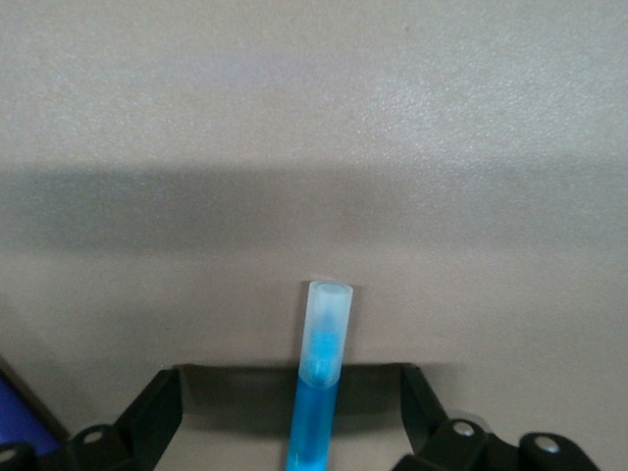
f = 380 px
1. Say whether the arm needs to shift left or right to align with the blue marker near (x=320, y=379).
right
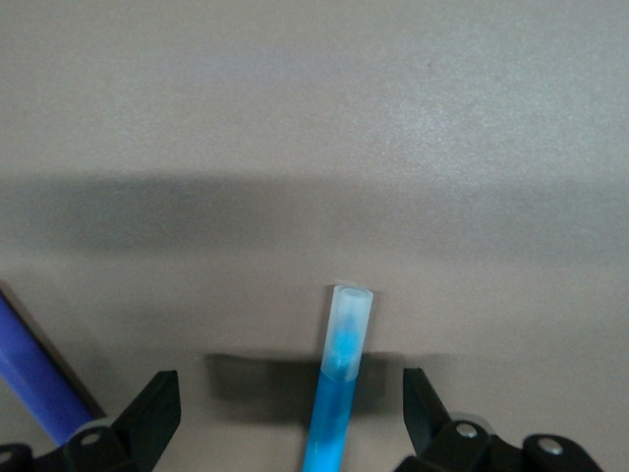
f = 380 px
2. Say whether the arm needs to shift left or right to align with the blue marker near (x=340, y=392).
right
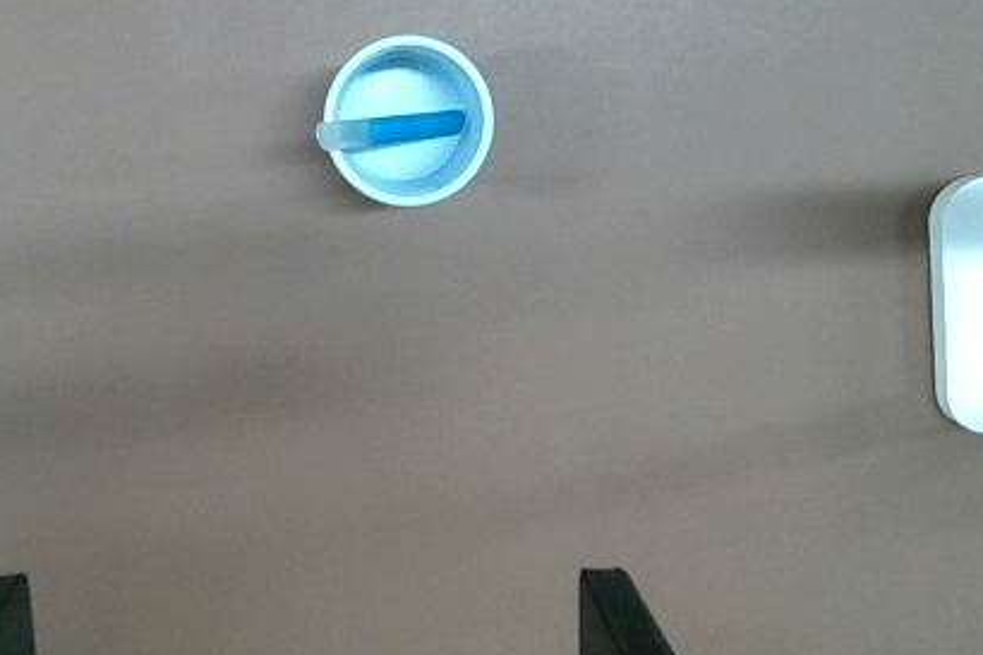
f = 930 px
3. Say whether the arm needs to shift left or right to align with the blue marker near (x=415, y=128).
right
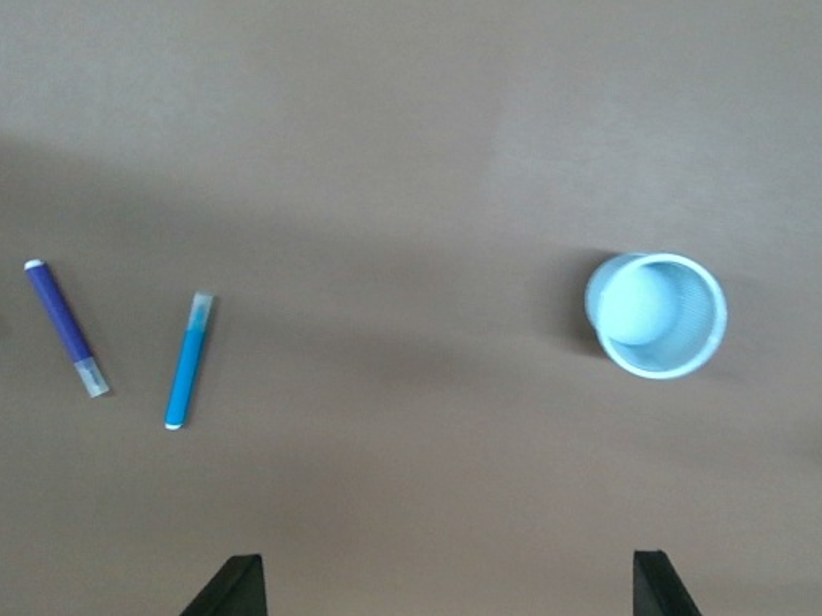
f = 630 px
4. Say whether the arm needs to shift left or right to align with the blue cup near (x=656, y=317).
right
